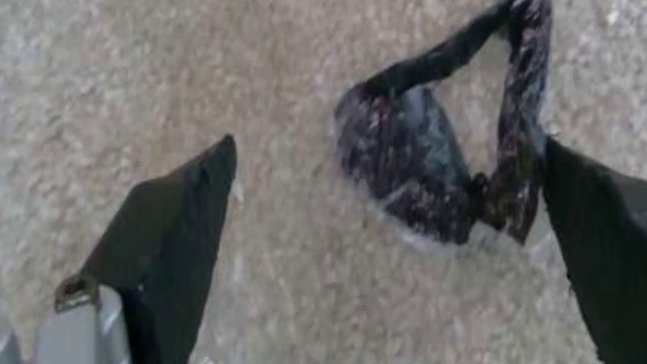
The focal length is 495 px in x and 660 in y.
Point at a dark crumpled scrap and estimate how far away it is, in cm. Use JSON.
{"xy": [442, 144], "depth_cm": 13.0}
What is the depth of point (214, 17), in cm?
14.4
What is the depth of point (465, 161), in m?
0.132
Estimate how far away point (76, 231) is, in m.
0.143
